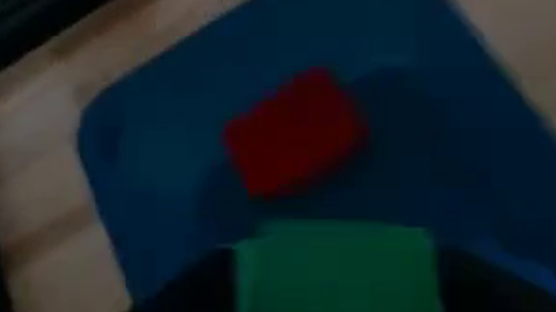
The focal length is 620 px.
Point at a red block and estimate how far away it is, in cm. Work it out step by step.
Position in the image: (301, 130)
Endpoints: (239, 172), (349, 99)
Apparent size = sqrt((349 - 239)**2 + (172 - 99)**2) = 132 px
True size ~ 4.8 cm
Distance = focal length * true size / apparent size = 620 * 4.8 / 132 = 22.5 cm
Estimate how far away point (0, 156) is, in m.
0.30
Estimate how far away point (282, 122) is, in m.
0.23
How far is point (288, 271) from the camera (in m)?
0.09
